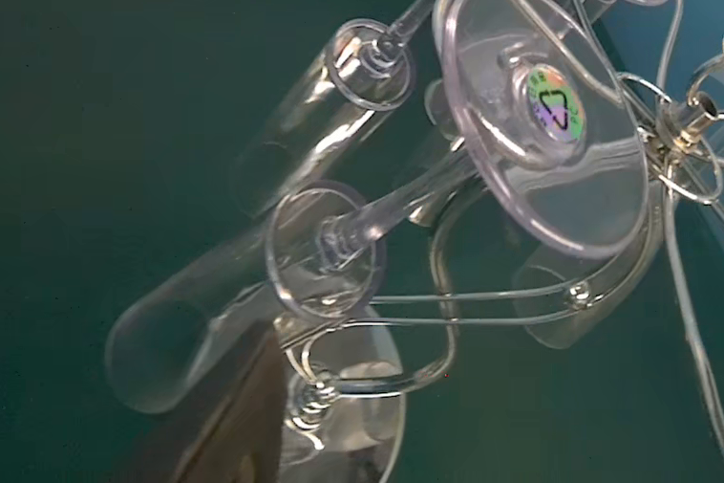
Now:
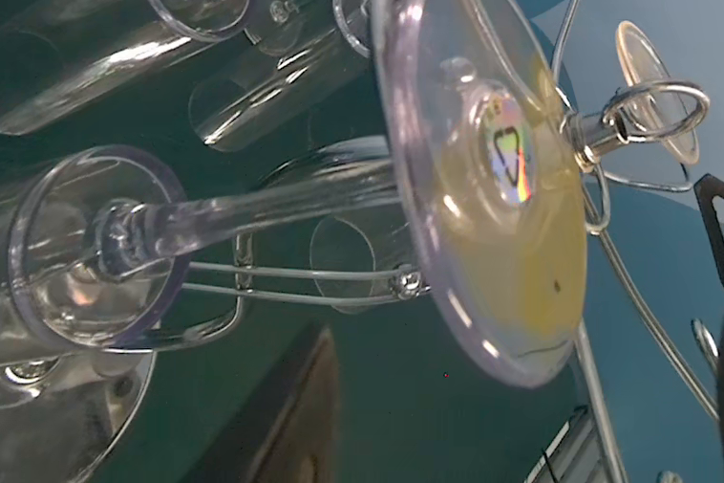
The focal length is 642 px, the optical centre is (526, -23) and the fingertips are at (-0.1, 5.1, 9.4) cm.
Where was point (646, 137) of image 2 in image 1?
out of view
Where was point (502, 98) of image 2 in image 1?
[549, 71]
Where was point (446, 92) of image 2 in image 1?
[497, 73]
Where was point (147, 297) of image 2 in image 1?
[360, 282]
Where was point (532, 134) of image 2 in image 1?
[585, 98]
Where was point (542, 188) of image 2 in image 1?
[599, 136]
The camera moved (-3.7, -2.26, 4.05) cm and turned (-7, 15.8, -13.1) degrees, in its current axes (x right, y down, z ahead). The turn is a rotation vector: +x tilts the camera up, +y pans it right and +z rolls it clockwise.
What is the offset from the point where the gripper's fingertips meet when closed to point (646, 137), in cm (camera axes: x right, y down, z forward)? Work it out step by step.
Same point in image 1: out of view, so can't triangulate
Depth ≈ 20.5 cm
Right of the camera ≈ 3.8 cm
Down from the camera ≈ 4.7 cm
Offset = (right, down, depth) - fingertips = (3.8, 4.7, 20.5) - (-0.1, 5.1, 9.4) = (3.9, -0.4, 11.1) cm
If I closed now, would that point be between the fingertips? no
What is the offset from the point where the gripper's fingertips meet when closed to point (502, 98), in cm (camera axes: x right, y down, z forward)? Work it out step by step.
Same point in image 1: (549, 71)
Lens distortion: small
Corrected for the turn = (549, 71) rotated by (7, -15.8, 13.1) degrees = (357, -24)
Parallax in x = 357 - 502 = -145 px
Pixels from centre = 357 - 526 = -169 px
Depth = (focal length · move right - pixels from centre · move ahead) / parallax = (642 · (-3.7) - (-169) · 4.05) / (-145) = (-2375.4 - (-684.45)) / (-145) = -1690.95 / (-145) = 11.7 cm
Right of the camera ≈ -0.4 cm
Down from the camera ≈ 2.0 cm
Offset = (right, down, depth) - fingertips = (-0.4, 2.0, 11.7) - (-0.1, 5.1, 9.4) = (-0.3, -3.1, 2.3) cm
If I closed now, would that point be between the fingertips? no
